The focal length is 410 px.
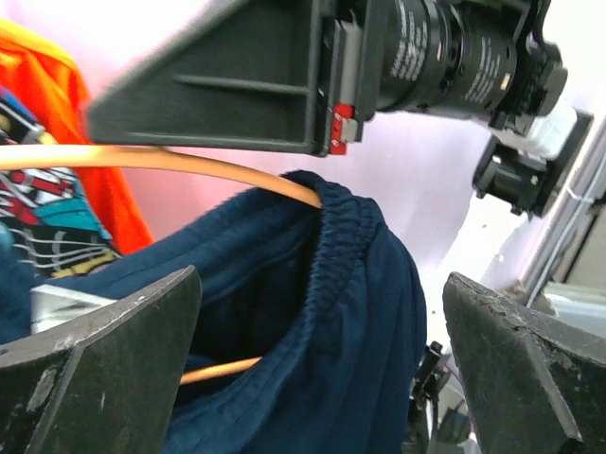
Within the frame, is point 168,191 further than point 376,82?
Yes

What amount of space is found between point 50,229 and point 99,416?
367 mm

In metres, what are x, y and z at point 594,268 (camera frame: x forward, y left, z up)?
(2.141, -1.600, -0.225)

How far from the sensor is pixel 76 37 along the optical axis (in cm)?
62.4

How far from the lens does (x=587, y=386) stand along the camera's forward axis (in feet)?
0.213

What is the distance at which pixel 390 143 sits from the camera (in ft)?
2.185

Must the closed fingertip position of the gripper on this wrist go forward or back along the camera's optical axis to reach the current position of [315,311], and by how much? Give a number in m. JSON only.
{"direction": "forward", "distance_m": 0.045}

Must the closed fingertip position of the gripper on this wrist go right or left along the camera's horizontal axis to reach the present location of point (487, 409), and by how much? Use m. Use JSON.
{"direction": "right", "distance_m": 0.044}

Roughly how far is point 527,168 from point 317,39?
15.55 inches

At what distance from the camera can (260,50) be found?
0.159 meters

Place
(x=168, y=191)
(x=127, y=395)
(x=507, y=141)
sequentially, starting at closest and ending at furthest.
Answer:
(x=127, y=395), (x=507, y=141), (x=168, y=191)

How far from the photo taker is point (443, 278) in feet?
1.636

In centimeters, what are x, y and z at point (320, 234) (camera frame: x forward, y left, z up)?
(19.4, -0.9, -0.3)

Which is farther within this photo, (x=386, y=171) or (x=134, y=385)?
(x=386, y=171)

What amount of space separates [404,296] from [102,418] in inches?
7.16

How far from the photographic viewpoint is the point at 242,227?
0.654 ft

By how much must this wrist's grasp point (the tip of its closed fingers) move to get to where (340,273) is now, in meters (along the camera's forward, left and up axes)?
(0.051, -0.013, -0.004)

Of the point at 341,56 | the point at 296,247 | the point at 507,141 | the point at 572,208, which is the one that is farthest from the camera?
the point at 572,208

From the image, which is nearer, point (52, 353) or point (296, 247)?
point (52, 353)

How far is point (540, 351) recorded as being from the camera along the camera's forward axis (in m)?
0.080

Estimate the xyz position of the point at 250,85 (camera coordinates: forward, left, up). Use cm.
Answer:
(15.6, 2.0, 5.4)

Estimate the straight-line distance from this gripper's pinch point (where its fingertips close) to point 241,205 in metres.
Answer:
0.069

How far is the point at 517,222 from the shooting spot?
465 millimetres

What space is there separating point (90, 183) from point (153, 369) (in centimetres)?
42.9

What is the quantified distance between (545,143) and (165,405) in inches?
17.24

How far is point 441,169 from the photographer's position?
68.2cm

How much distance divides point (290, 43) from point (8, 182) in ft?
1.088
